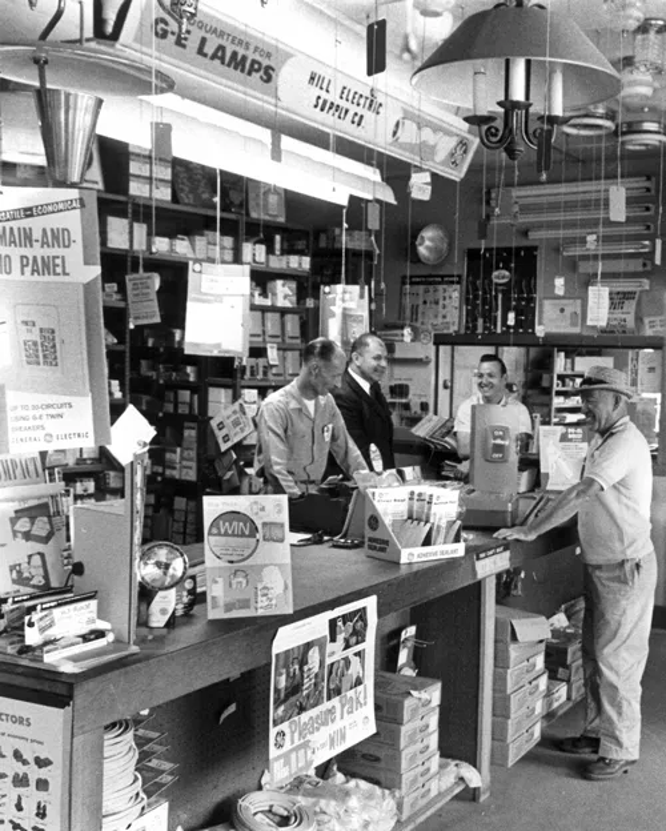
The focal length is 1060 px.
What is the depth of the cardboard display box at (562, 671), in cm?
539.8
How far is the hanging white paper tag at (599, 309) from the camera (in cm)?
789.5
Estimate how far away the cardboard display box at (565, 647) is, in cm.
539.5
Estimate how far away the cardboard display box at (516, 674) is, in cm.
462.9
